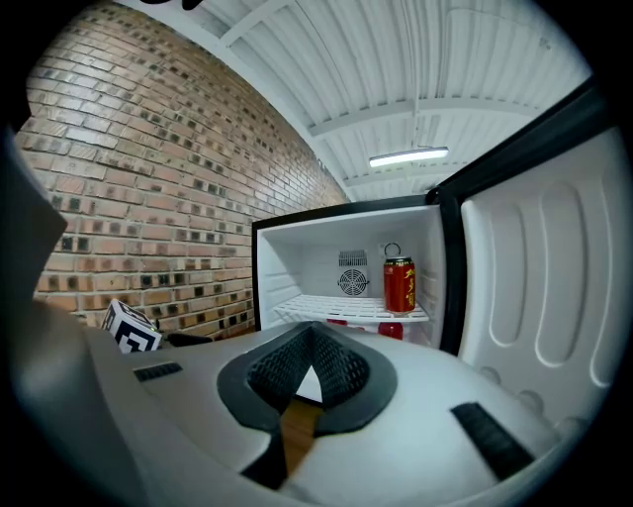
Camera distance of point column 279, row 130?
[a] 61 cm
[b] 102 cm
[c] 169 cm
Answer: b
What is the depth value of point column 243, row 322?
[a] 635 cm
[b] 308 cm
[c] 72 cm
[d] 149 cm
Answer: c
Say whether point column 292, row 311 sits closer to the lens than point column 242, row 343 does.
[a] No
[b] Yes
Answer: a
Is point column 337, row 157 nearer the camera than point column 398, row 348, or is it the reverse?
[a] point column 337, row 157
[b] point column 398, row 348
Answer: b
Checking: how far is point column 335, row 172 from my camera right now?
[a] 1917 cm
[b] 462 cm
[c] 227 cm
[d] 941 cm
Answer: c
